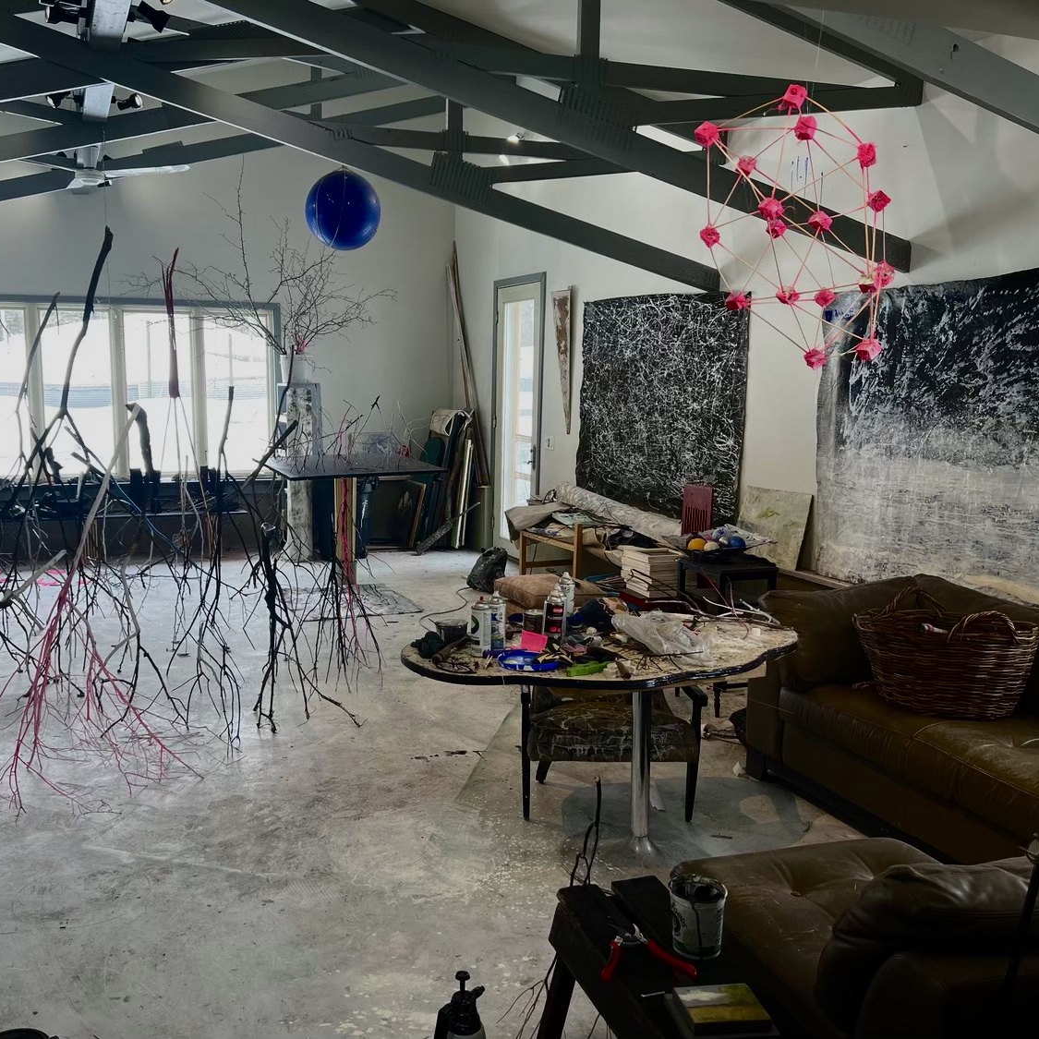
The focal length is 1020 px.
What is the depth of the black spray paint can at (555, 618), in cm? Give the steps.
Edge pixels: (557, 584), (556, 644)
True span: about 21.7 cm
Span in pixels = sqrt((557 - 556)^2 + (644 - 584)^2) = 60 px
Depth = focal length * true span / span in pixels = 1020 * 21.7 / 60 = 368.9 cm
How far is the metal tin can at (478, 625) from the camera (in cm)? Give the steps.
Edge pixels: (481, 596), (481, 654)
True span: about 20.0 cm
Span in pixels = 654 - 596 = 58 px
Depth = focal length * true span / span in pixels = 1020 * 20.0 / 58 = 351.7 cm
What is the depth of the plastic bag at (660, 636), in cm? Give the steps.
Edge pixels: (612, 618), (708, 648)
True span: about 34.0 cm
Span in pixels = sqrt((708 - 612)^2 + (648 - 618)^2) = 101 px
Depth = focal length * true span / span in pixels = 1020 * 34.0 / 101 = 343.4 cm
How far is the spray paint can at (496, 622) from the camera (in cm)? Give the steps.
Edge pixels: (496, 594), (499, 651)
True span: about 19.7 cm
Span in pixels = sqrt((499 - 496)^2 + (651 - 594)^2) = 57 px
Depth = focal length * true span / span in pixels = 1020 * 19.7 / 57 = 352.5 cm
